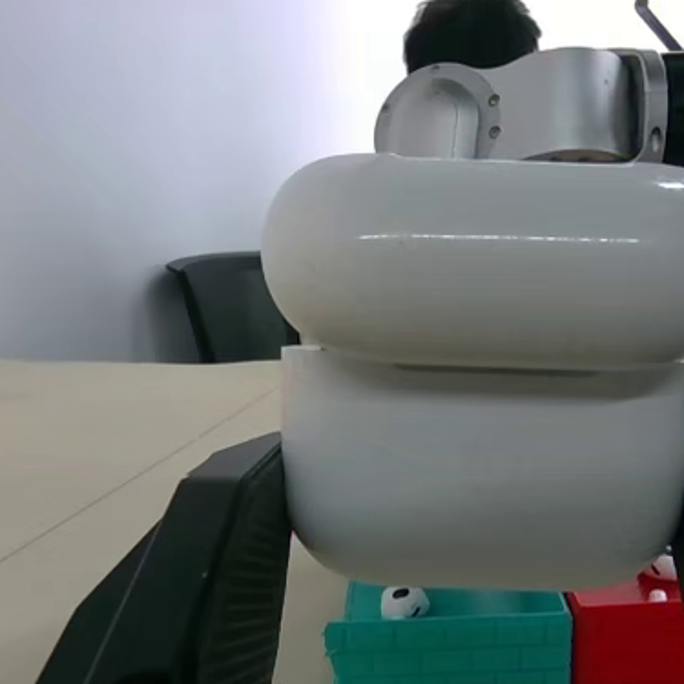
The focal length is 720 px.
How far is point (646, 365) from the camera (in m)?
0.08
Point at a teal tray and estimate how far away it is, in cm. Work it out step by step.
Location: (451, 659)
Opposite edges: (327, 653), (571, 653)
Span in the image = 571 - 327 = 244 px
Real span ≈ 7.3 cm
Depth = focal length · real span / span in the image = 720 · 7.3 / 244 = 21.5 cm
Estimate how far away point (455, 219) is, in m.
0.07
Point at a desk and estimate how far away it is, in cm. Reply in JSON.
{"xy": [51, 518], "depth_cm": 39.3}
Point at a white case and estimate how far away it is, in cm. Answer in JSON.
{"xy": [493, 356], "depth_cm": 7.9}
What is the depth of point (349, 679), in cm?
21.6
